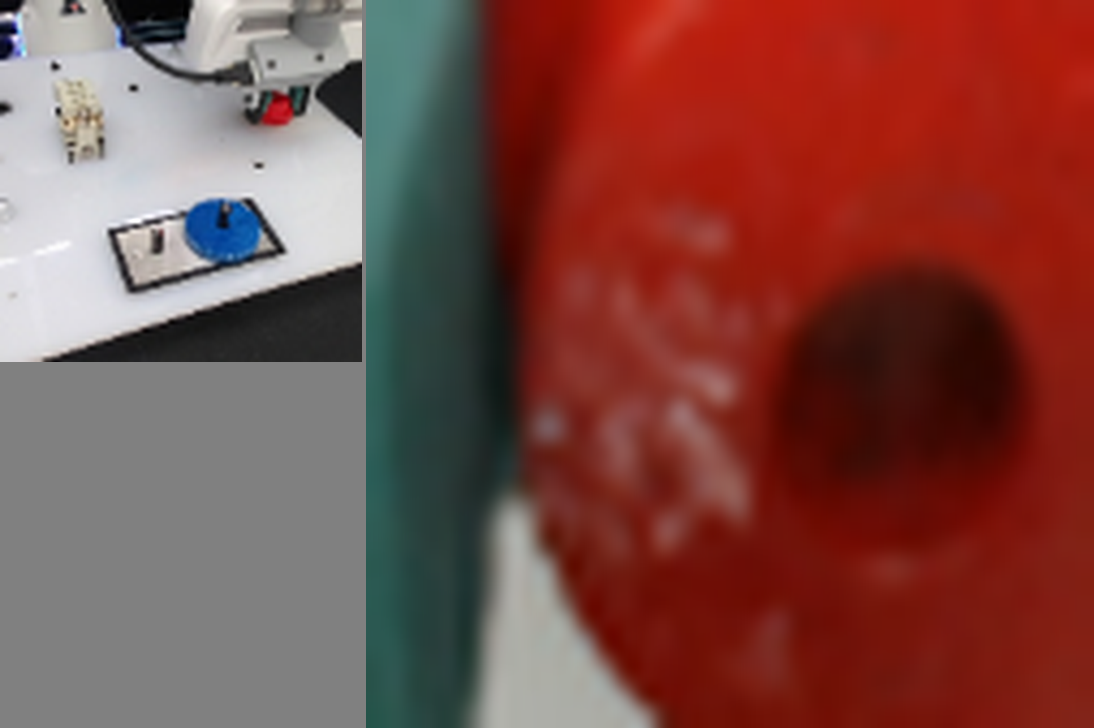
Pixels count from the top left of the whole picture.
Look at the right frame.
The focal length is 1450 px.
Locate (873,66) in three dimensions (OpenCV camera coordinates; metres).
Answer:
(0.010, -0.021, 0.101)

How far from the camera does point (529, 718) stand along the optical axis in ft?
1.074

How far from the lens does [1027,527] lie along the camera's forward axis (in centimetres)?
11.2

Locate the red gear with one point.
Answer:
(835, 315)

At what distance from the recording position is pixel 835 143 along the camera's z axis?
4.03 inches

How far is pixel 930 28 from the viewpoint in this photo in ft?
0.330

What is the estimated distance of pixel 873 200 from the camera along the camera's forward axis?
0.103 metres

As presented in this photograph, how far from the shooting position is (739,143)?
0.337 feet

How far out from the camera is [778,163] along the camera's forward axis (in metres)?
0.103

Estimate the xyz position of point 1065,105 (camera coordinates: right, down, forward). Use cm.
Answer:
(2.4, -1.9, 10.2)

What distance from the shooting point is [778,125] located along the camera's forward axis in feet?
0.335
